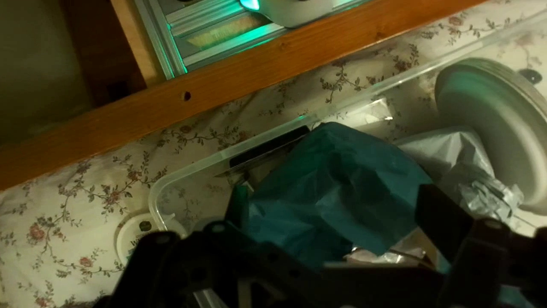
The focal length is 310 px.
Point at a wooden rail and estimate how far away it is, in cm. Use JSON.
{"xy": [239, 72], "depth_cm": 48.8}
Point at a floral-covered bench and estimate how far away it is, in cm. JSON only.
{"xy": [63, 257], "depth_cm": 65.3}
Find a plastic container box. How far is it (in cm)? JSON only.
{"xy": [210, 159], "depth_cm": 36.3}
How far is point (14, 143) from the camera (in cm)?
51.9
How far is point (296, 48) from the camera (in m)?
0.48
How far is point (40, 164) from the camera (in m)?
0.51
